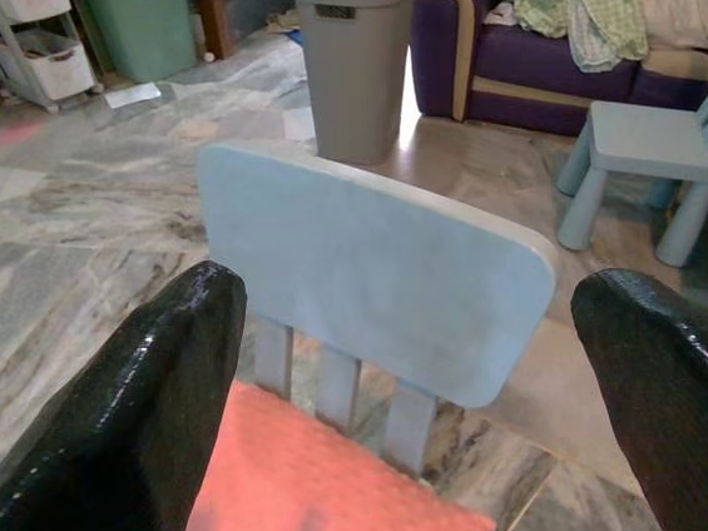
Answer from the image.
the spot at (598,33) further than 80 cm from cam
Answer:
yes
what is distance of the spot at (545,514) to the camera
Answer in centimeters. Tell me briefly.
Answer:
Looks like 83.4 cm.
Please report the distance between the lens and the spot at (439,393). Answer in centimeters. Tell me briefly.
Answer:
About 46.9 cm from the camera.
From the camera, how far is the spot at (322,514), in centimeters? Tell me briefly.
Answer:
Depth: 47.6 cm.
